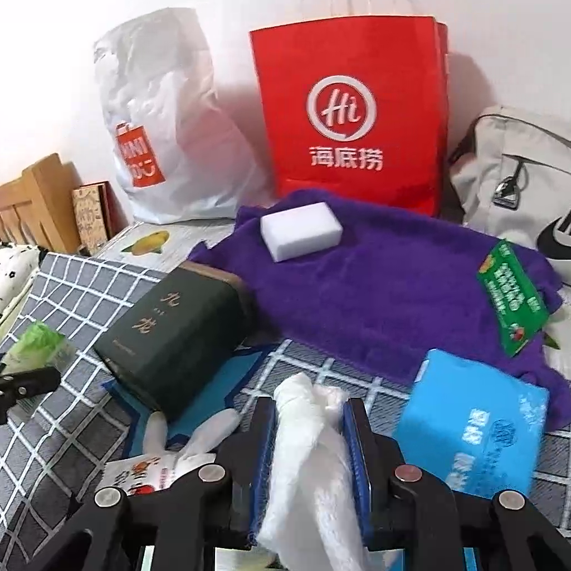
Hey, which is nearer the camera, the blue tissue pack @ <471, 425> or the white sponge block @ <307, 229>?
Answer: The blue tissue pack.
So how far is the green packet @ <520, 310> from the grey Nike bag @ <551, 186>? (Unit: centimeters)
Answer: 16.1 centimeters.
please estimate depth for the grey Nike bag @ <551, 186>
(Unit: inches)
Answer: 11.3 inches.
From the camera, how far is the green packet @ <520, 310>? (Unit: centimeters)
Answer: 26.0 centimeters.
